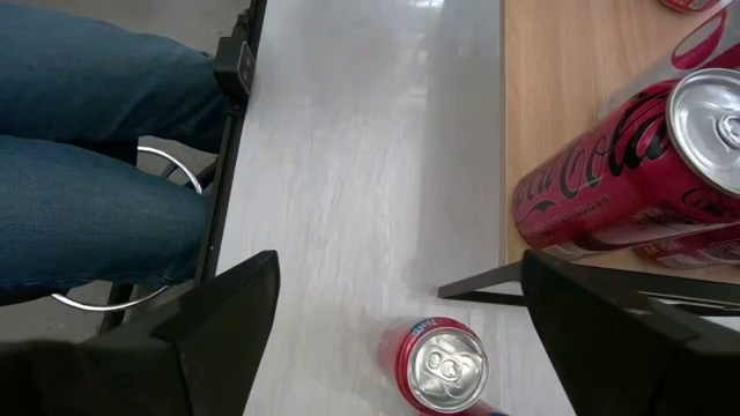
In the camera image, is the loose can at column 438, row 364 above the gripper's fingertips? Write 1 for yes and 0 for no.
0.
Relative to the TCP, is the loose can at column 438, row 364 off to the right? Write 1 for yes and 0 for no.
1
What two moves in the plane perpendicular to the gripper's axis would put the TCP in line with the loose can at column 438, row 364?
3.5 cm right, 12.4 cm down.
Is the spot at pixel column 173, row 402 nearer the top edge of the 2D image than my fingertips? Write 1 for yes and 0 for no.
0.
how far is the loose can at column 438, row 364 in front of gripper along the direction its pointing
9.5 cm.
